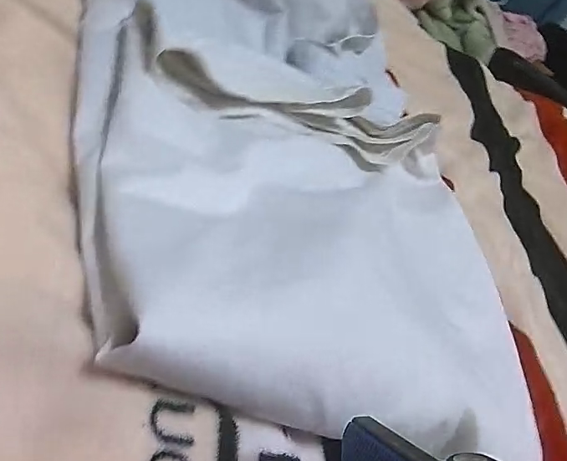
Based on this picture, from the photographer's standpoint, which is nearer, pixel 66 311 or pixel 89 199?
pixel 66 311

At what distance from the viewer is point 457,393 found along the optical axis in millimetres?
265

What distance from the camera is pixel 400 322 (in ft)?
0.846

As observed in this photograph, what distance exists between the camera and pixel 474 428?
0.257 meters

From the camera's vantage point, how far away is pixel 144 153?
0.805 feet

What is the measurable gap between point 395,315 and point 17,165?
164 mm

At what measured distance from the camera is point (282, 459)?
8.02 inches

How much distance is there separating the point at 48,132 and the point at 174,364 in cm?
12.6

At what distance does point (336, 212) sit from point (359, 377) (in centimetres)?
9.2

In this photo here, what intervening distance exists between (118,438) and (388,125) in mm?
283

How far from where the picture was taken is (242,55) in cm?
31.7

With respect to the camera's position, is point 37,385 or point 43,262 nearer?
point 37,385

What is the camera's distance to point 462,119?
0.637 metres

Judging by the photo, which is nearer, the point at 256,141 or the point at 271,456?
the point at 271,456

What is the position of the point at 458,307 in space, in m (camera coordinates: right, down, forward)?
(0.097, 0.040, 0.332)

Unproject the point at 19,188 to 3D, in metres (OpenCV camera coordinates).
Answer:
(-0.095, -0.016, 0.213)

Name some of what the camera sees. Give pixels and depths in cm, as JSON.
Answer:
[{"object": "white garment", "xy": [278, 227], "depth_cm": 25.6}]

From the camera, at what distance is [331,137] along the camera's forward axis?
34.2 cm
